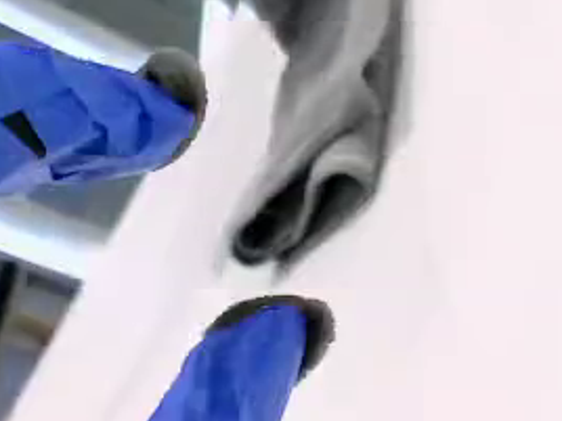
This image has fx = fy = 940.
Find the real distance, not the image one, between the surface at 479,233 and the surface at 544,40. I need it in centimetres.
6.3 centimetres
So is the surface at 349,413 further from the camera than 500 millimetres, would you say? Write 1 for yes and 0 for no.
0
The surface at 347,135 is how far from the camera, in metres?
0.365 metres
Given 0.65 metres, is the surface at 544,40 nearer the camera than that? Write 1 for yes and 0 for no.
1
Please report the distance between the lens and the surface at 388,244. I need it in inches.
12.7 inches
